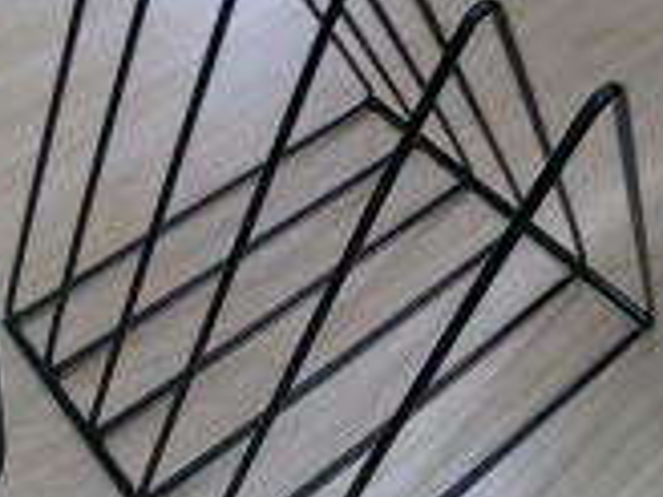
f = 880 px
> Check whether the surface at column 34, row 426 lies at a greater depth than the surface at column 426, row 175. Return a boolean.
False
> Which is the far one, the surface at column 475, row 159 or the surface at column 86, row 365?
The surface at column 475, row 159
> For my depth test, please say which of the surface at column 652, row 349 and the surface at column 450, row 66 is the farther object.
The surface at column 652, row 349
> Say the depth of the surface at column 139, row 341. Use centimeters. Round it. Spell it out.
Thirty-three centimetres
> What's the distance between the surface at column 34, row 426 and the surface at column 450, row 66? Use centimeters. Round it. Spell it out.
Twenty-one centimetres
> how far is it the surface at column 86, row 365 to the surface at column 652, row 349
Use centimeters. Round it. Spell it out.
Twenty-one centimetres
> Distance of the surface at column 475, row 159 relative to the surface at column 139, row 341? Use centimeters. Round it. Spell it out.
Sixteen centimetres
